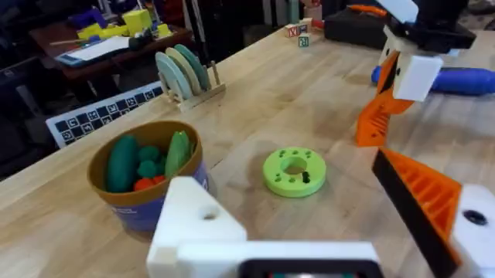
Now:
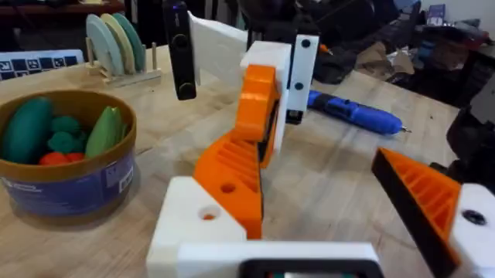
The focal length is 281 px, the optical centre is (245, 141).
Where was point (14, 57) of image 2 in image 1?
[117, 99]
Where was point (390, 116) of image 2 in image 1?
[486, 74]
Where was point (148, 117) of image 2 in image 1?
[218, 131]
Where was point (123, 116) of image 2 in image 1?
[189, 137]
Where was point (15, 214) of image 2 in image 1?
[126, 231]
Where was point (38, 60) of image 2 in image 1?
[134, 97]
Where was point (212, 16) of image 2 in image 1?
[272, 13]
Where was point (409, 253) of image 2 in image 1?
out of view
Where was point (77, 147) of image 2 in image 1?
[160, 171]
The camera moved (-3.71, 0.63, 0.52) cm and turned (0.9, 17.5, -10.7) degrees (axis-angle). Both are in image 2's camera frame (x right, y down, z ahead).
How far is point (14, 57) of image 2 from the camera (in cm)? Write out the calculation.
Same point in image 1: (117, 99)
Lens distortion: small
Without the rotation = (117, 99) rotated by (-0.9, -17.5, 10.7) degrees = (6, 58)
Disparity in x = 6 - 14 = -8 px, too small to triangulate
Estimated depth ~ 127.6 cm
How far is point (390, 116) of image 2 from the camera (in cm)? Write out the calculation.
Same point in image 1: (486, 74)
Lens distortion: small
Without the rotation = (486, 74) rotated by (-0.9, -17.5, 10.7) degrees = (371, 121)
Disparity in x = 371 - 390 = -19 px
Pixels from centre = 371 - 245 = 126 px
Depth = (focal length * move right - pixels from centre * move ahead) / disparity = (281 * (-3.71) - 126 * 0.52) / (-19) = (-1042.51 - 65.52) / (-19) = -1108.03 / (-19) = 58.3 cm
